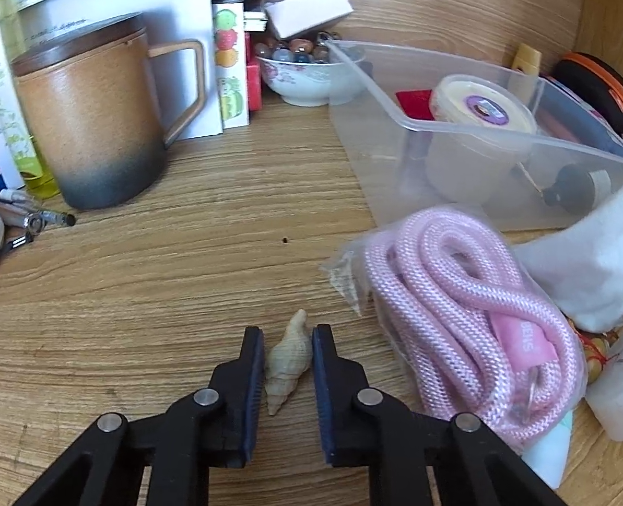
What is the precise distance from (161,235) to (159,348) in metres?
0.071

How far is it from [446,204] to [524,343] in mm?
83

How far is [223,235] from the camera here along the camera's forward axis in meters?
0.170

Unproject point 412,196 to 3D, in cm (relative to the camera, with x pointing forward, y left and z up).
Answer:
(14.9, -4.9, 2.8)

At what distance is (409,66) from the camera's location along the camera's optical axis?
0.774ft

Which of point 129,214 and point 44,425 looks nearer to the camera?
point 44,425

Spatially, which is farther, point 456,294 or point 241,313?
point 241,313

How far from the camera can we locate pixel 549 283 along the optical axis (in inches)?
5.11

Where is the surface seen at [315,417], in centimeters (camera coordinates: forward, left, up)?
(11.1, -0.2, -6.3)

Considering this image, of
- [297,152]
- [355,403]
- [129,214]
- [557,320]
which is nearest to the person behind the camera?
[355,403]

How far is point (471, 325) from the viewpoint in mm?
106

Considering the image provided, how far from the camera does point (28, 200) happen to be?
0.175 metres

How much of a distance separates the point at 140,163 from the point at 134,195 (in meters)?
0.023

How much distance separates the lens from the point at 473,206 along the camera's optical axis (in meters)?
0.162

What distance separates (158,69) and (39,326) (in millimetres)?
178

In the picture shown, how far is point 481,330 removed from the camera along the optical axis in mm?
104

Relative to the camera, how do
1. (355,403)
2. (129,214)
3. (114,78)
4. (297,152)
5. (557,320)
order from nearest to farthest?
(355,403) → (557,320) → (114,78) → (129,214) → (297,152)

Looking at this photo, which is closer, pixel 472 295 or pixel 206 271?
pixel 472 295

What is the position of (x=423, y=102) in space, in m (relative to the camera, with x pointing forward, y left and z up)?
(0.243, -0.098, 0.129)

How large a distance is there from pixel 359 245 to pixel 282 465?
9.6 cm

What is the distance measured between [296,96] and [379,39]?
0.151 m

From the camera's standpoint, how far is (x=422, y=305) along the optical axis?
0.114 meters

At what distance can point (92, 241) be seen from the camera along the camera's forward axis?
161 millimetres
